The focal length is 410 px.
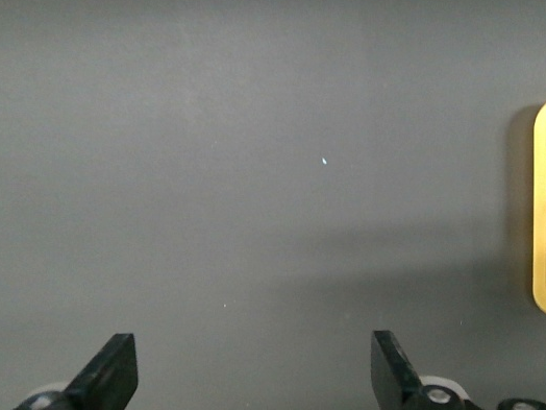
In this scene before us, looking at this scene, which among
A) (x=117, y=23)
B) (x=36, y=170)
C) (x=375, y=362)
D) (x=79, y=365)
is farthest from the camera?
(x=79, y=365)

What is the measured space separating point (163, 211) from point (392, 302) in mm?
315

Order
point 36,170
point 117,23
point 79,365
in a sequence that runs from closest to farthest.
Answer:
1. point 117,23
2. point 36,170
3. point 79,365

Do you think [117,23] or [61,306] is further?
[61,306]

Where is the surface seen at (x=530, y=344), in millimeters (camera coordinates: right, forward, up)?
(337, 517, -183)

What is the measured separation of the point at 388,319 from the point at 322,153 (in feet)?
0.76

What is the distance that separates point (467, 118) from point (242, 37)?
0.29m

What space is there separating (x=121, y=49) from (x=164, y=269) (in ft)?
0.91

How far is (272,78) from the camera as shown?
483mm

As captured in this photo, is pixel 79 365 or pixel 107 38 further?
pixel 79 365

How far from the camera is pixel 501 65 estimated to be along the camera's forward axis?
0.47 m

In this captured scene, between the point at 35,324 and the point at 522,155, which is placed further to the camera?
the point at 35,324

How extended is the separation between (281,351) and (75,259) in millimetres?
296

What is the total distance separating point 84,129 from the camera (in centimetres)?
50.2

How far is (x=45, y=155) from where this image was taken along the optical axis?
510mm

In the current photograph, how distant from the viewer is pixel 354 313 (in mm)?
522

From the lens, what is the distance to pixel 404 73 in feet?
1.56

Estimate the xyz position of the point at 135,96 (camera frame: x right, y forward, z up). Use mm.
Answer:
(-167, 493, 132)

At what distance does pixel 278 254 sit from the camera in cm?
51.5

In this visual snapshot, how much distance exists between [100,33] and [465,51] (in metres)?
0.43

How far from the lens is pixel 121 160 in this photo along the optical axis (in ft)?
1.66

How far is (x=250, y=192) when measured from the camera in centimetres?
50.5

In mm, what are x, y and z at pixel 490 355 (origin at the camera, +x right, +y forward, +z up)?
(286, 522, -198)
